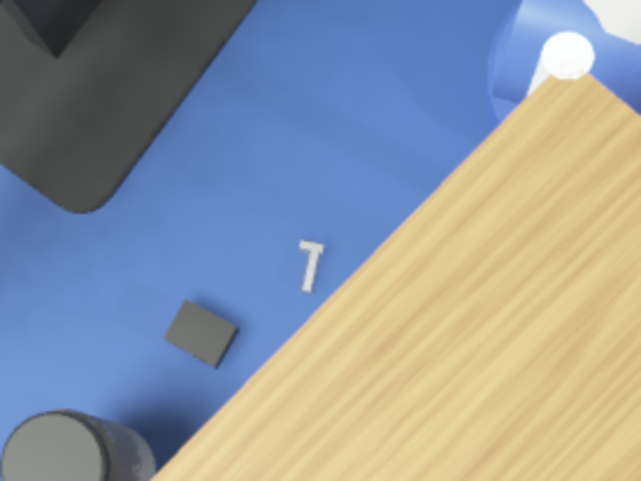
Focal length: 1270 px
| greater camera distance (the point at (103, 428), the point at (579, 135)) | The point at (103, 428). |
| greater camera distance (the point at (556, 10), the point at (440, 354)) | The point at (556, 10). |
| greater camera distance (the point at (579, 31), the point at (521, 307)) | The point at (579, 31). |
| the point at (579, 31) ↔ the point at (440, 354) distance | 27.3 cm. |
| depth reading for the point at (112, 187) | 86.0 cm. |
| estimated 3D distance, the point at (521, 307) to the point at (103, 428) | 27.9 cm. |
